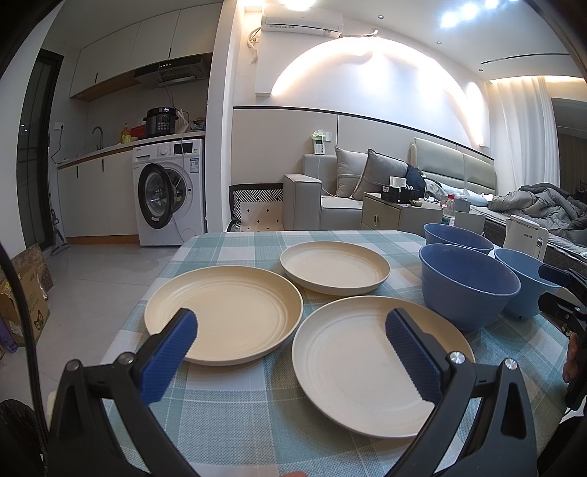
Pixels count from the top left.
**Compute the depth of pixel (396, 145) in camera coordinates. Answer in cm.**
214.9 cm

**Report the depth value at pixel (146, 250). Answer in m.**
1.578 m

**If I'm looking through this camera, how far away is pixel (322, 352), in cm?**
21.2 cm

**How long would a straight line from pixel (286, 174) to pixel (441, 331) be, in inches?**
80.3 in

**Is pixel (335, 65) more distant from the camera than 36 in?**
yep

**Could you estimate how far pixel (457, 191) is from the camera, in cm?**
181.0 cm

